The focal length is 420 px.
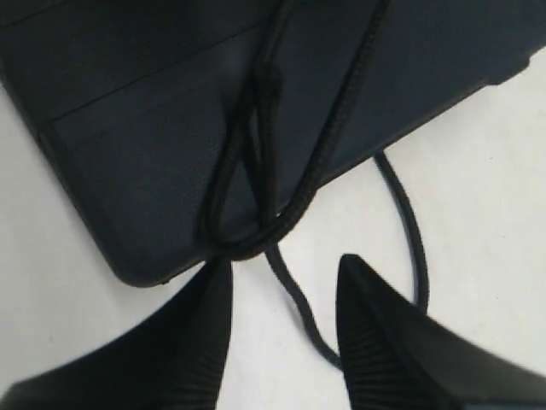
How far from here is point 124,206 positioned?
171mm

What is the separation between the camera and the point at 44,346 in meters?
0.20

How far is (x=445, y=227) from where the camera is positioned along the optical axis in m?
0.28

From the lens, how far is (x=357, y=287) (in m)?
0.10

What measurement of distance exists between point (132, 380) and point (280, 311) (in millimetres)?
188

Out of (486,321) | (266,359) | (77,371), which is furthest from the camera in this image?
(486,321)

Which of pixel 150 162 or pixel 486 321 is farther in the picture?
pixel 486 321

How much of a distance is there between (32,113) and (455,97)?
19.9cm

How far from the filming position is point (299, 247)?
247 mm

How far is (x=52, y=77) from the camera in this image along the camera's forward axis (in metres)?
0.17

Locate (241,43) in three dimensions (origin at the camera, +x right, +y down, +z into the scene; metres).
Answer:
(-0.014, -0.066, 0.191)

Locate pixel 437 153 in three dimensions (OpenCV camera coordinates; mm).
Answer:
(112, -23, 287)

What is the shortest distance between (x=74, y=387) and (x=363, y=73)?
184mm

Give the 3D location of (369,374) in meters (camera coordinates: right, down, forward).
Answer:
(0.020, 0.037, 0.085)

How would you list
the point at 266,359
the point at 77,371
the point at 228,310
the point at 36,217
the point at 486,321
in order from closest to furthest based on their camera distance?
1. the point at 77,371
2. the point at 228,310
3. the point at 36,217
4. the point at 266,359
5. the point at 486,321

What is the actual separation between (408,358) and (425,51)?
0.619 ft

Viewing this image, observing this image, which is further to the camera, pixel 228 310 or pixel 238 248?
pixel 238 248

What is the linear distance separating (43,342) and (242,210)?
11.5cm

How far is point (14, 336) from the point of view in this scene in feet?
0.64

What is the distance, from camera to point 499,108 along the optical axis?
0.31 m

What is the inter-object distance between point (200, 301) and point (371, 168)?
200mm

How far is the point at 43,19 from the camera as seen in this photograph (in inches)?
6.63
